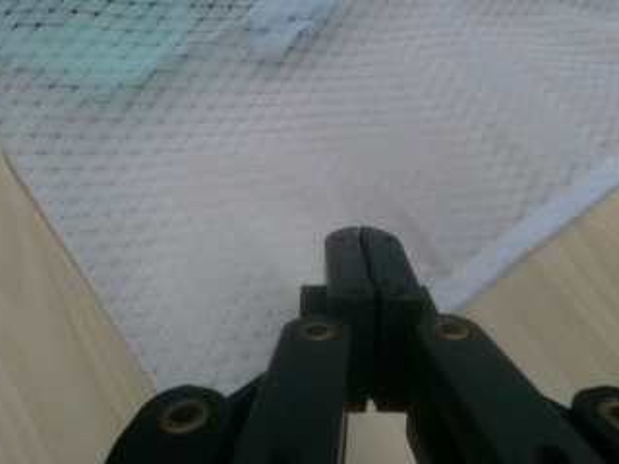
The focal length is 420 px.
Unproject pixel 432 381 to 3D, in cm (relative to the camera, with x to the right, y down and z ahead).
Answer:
(1.9, 2.3, 6.3)

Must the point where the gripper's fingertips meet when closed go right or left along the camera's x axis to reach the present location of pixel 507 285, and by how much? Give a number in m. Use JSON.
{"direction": "right", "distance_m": 0.062}

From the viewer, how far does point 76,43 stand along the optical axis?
175mm

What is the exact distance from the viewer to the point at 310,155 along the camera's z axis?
0.543 ft

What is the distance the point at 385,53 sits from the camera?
187 mm

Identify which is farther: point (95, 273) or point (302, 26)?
point (302, 26)

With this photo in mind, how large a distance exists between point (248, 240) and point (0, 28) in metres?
0.137

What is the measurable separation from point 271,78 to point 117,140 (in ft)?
0.219

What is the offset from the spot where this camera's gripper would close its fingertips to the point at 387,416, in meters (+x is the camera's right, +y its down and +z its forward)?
(0.014, 0.050, 0.020)

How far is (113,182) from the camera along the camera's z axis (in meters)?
0.155

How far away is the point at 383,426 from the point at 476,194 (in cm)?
9.4

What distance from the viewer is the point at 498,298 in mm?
150

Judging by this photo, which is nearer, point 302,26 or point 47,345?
point 47,345

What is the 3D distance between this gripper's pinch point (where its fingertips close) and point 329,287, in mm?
32

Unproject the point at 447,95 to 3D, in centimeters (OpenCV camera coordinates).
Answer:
(6.0, -5.9, 18.2)

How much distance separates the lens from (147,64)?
17.4cm

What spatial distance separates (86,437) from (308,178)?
0.111 meters

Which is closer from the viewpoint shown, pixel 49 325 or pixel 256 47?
pixel 49 325

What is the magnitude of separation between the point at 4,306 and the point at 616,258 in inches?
8.68

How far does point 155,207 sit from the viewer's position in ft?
0.502

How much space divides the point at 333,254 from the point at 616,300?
127 mm

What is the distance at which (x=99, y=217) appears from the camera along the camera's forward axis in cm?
15.0

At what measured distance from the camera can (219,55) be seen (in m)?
0.179

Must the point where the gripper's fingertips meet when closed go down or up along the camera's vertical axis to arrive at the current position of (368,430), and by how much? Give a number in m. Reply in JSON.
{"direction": "down", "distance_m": 0.054}

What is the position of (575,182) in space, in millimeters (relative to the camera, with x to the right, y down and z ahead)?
(110, -20, 171)
